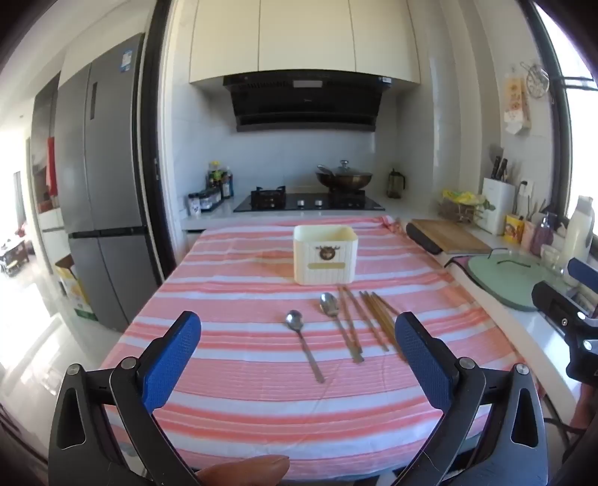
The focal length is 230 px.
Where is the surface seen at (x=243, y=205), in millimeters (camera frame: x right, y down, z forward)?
(-278, -220, 1177)

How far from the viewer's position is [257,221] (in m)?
0.98

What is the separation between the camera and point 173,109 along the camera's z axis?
80.7 cm

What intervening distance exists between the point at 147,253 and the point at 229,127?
0.94m

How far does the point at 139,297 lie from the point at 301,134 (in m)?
1.41

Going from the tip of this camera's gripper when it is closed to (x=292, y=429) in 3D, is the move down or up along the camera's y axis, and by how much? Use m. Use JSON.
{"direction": "down", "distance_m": 0.210}

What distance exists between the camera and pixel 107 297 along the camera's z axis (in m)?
1.12

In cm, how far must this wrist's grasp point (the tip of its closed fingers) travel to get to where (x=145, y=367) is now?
8.8

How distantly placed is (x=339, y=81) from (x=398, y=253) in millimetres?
917

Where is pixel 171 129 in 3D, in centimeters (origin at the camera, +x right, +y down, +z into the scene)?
(-55.8, -52.3, 82.2)

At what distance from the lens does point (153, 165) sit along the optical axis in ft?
2.65

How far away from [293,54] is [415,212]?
101.6 cm

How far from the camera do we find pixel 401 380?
11.97 inches

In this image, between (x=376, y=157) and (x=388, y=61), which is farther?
(x=376, y=157)

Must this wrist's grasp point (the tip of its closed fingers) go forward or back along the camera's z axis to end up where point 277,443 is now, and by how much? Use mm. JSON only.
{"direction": "forward", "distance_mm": 87}

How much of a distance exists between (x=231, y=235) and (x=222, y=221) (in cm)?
10.5

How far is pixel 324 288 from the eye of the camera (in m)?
0.58

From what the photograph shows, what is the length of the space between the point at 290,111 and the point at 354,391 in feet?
4.45

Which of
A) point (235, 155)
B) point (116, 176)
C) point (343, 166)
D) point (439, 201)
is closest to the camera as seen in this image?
point (116, 176)

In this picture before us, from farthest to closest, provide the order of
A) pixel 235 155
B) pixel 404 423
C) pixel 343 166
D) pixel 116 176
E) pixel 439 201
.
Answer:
pixel 235 155, pixel 343 166, pixel 439 201, pixel 116 176, pixel 404 423

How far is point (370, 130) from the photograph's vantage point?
4.208 ft

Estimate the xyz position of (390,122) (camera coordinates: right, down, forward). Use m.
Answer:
(0.638, -0.847, 1.314)

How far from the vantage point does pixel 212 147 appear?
4.483 feet

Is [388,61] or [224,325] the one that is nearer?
[224,325]

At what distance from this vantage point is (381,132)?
52.97 inches

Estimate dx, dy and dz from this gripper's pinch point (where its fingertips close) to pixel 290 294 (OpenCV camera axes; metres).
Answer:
(-0.014, 0.080, 0.425)

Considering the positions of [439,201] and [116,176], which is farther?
[439,201]
